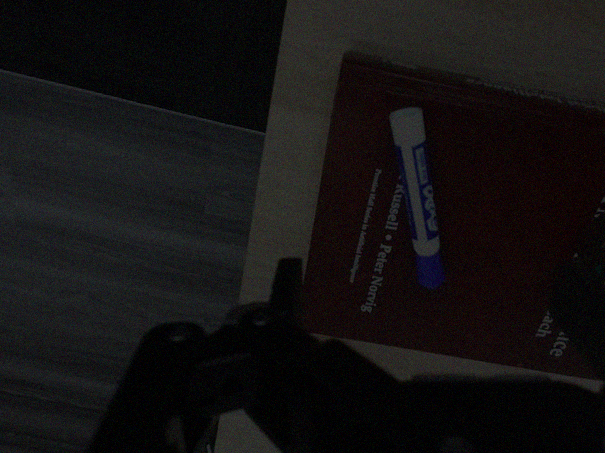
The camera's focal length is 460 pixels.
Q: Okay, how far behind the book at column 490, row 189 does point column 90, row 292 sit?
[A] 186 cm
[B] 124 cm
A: B
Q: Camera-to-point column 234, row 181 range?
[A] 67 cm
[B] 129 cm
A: B
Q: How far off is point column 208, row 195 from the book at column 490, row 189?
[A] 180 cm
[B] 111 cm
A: B
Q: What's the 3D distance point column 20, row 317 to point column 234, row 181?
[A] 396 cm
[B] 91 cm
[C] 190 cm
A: B
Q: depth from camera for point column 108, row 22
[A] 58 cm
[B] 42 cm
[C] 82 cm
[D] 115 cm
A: D
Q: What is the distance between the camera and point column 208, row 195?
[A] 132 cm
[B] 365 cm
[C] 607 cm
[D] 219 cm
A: A
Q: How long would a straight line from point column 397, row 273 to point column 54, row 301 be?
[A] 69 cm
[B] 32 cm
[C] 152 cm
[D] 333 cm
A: C
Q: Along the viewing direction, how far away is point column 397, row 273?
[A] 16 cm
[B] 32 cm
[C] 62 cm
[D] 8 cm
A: B
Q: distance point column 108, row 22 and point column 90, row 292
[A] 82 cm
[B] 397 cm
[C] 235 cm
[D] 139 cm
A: A
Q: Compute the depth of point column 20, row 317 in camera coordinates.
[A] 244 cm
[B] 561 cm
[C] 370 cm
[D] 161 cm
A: D
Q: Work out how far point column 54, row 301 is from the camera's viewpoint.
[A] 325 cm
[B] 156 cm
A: B
